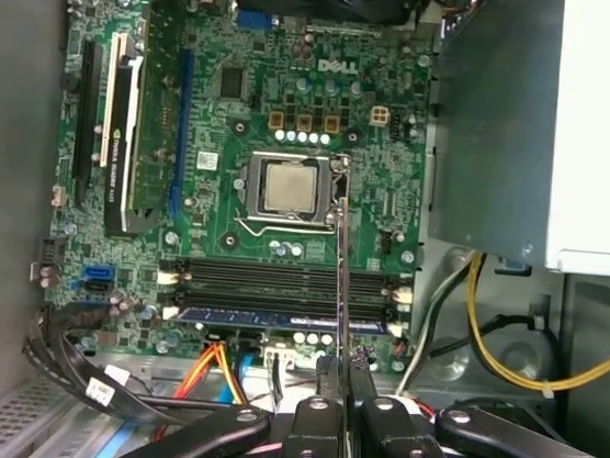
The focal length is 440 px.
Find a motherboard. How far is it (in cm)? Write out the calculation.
Pixel: (221, 124)
Edge pixels: (58, 140), (421, 189)
Size in pixels = sqrt((421 - 58)^2 + (189 - 140)^2) = 366 px
Actual size ≈ 24.3 cm
Depth = focal length * actual size / size in pixels = 440 * 24.3 / 366 = 29.2 cm
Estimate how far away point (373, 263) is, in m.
0.289
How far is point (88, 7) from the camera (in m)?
0.285
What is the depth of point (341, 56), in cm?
29.1
